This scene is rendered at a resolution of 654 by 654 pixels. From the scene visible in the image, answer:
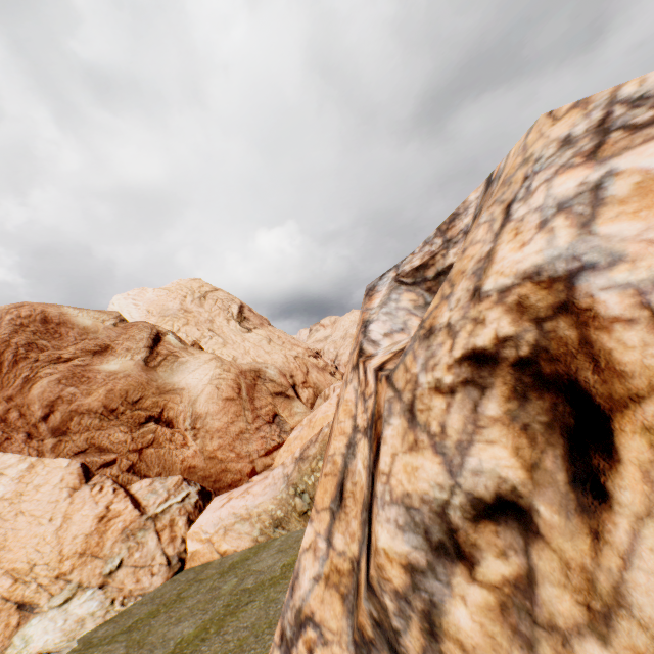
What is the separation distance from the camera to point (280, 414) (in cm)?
1958

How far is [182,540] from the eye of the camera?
13133 mm

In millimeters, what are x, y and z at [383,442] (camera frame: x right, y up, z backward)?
(678, -1387, -3910)

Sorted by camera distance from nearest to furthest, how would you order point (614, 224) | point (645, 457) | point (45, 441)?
point (645, 457) < point (614, 224) < point (45, 441)

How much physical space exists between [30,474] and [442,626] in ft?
57.4

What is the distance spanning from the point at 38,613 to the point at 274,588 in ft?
25.2

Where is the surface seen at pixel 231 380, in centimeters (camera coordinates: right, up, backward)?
(-538, -302, -1842)

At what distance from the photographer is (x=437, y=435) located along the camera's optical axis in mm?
3279

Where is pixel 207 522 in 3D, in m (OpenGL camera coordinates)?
(-4.92, -8.09, -13.52)

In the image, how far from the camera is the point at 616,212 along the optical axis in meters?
2.57

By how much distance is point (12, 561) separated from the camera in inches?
429

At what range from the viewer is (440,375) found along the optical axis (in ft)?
11.4

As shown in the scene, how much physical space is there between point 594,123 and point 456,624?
16.3 ft

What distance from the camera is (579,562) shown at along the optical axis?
7.50 feet

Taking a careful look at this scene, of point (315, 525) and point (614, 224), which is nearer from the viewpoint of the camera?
point (614, 224)

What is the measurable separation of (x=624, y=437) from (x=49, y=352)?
21021mm

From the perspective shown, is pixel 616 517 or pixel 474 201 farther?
pixel 474 201

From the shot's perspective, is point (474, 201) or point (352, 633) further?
point (474, 201)

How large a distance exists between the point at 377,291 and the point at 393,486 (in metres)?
4.60

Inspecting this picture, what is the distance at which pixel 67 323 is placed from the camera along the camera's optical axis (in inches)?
677

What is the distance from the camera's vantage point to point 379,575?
347 centimetres

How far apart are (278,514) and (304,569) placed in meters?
8.55

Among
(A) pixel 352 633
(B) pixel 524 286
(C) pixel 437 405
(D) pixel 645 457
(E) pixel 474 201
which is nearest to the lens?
(D) pixel 645 457
